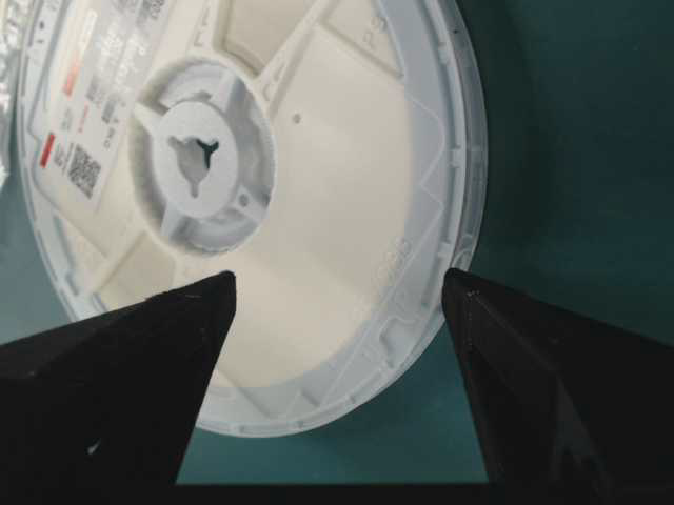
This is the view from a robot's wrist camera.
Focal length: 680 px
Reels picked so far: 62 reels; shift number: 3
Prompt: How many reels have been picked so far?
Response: 62 reels

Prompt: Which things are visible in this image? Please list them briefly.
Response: A white plastic reel, a printed label, two black gripper fingers, shiny crinkled material and a green surface.

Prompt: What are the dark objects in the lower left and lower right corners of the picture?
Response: They are the two black fingers of the gripper.

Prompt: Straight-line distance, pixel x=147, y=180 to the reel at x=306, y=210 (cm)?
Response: 6.3 cm.

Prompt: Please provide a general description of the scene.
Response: A round white plastic reel with a hub at its centre and a printed label lies on a dark green surface. Two black gripper fingers extend into view from the lower corners, on either side of the reel's lower part. Part of a shiny, crinkled material is visible at the left edge.

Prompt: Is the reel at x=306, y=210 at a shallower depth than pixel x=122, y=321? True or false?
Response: False.

